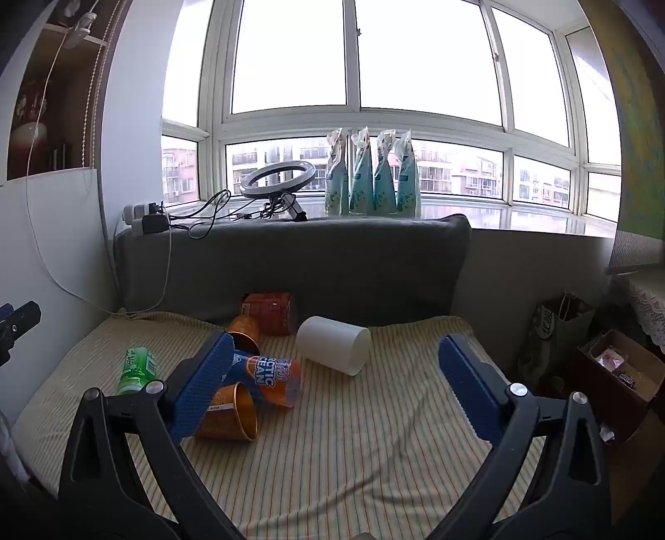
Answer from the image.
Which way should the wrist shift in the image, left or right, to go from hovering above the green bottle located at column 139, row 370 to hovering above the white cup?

right

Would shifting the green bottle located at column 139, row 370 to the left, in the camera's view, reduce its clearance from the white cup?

no

